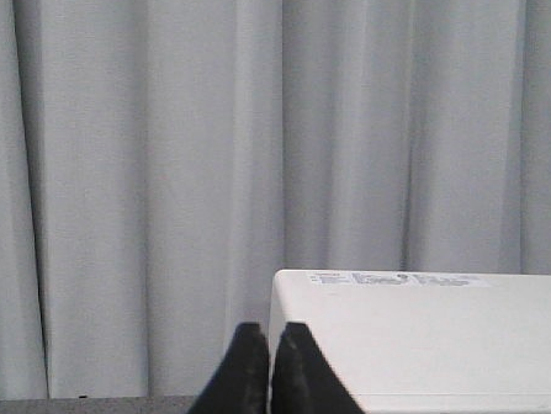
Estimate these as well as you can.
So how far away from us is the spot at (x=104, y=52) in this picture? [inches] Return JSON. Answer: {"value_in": 22.8}
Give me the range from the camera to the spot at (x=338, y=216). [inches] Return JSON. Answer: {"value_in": 26.3}
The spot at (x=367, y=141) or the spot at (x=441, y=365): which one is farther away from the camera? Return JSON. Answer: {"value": "spot at (x=367, y=141)"}
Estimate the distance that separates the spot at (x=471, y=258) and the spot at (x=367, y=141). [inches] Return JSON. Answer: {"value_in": 7.1}
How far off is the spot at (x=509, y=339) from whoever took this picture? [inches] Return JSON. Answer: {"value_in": 15.8}
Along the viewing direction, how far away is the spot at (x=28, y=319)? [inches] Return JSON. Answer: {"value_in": 24.8}
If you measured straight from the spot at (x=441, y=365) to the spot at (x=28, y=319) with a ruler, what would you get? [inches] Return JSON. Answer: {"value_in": 17.5}
